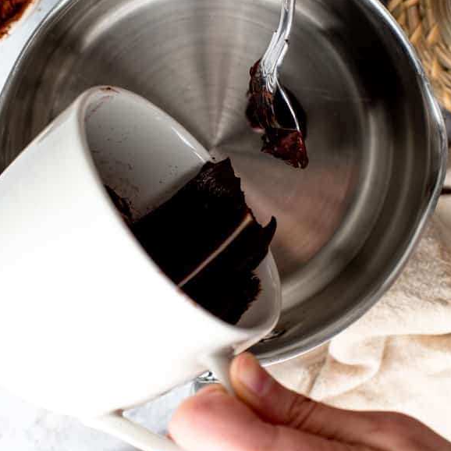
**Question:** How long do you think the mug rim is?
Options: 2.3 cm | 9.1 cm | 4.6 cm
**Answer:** 9.1 cm

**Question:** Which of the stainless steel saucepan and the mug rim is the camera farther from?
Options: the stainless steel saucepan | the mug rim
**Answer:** the stainless steel saucepan

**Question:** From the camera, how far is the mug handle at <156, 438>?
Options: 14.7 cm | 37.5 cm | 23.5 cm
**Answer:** 37.5 cm

